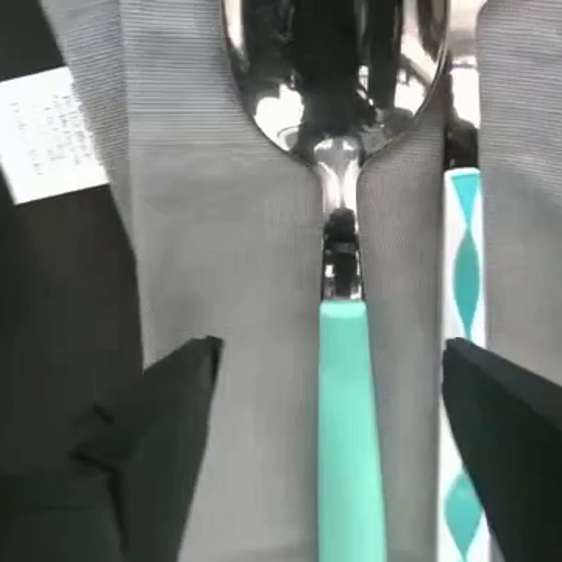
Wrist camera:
In the end effector's frame, what is the left/right and up/down move toward the shiny metal spoon?
left: 0 centimeters, then up: 6 centimeters

What's the left/right, up/down, in/out move that gets the jaws onto the grey cloth napkin @ (219, 200)?
left: 3 centimeters, then up: 3 centimeters, then forward: 1 centimeter

What move in the gripper's own frame would carry the fingertips to the white label @ (28, 106)?
left: 7 centimeters, then up: 5 centimeters, then forward: 2 centimeters

Quick one: in the hand's frame, is the teal handle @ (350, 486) up or down from the tool line, and how far?
down: 4 centimeters

